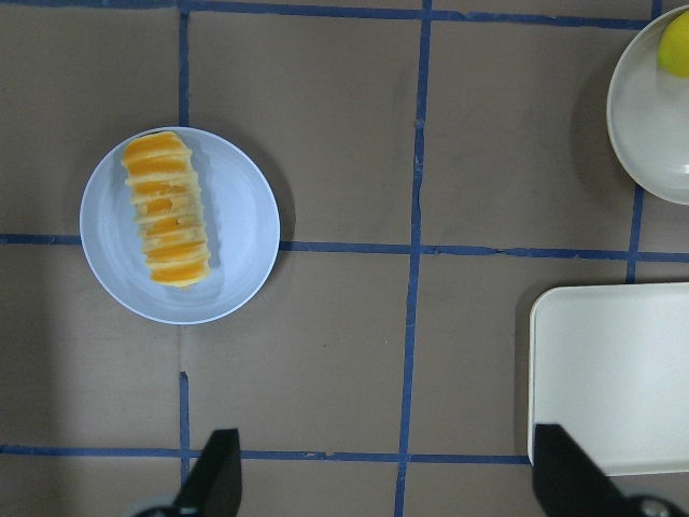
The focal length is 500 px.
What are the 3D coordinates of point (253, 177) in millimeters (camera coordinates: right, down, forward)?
(-94, -82, 507)

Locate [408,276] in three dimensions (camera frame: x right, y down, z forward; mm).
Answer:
(66, 19, 538)

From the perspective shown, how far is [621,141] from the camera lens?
51.1 cm

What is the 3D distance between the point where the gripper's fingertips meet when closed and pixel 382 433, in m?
0.425

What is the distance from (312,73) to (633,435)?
532 millimetres

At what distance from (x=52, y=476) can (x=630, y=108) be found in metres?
0.740

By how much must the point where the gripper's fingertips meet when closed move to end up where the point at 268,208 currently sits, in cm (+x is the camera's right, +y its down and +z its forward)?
(-9.2, -10.9, 35.2)

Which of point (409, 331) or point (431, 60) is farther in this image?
point (409, 331)

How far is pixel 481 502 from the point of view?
0.575 m

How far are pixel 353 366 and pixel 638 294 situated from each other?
320 mm

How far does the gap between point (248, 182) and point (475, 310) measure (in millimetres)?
278

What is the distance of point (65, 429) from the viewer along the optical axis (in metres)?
0.552

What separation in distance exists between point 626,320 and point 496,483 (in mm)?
233

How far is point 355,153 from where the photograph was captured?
52.0cm

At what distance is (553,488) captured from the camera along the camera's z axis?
5.12 inches

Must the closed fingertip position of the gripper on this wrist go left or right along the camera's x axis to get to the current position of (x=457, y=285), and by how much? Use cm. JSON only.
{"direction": "right", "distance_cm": 10.7}

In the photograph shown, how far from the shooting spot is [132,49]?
50.1cm

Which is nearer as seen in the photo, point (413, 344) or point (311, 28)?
point (311, 28)

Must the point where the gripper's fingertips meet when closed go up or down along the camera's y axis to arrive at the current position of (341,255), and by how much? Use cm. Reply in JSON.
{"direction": "up", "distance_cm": 6.1}

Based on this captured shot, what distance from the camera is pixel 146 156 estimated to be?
1.541ft

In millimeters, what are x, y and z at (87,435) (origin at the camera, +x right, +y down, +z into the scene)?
(-287, 196, 554)

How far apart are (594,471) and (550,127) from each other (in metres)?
0.469

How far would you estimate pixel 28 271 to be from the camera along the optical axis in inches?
20.82

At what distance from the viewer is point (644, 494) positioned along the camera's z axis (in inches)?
22.75
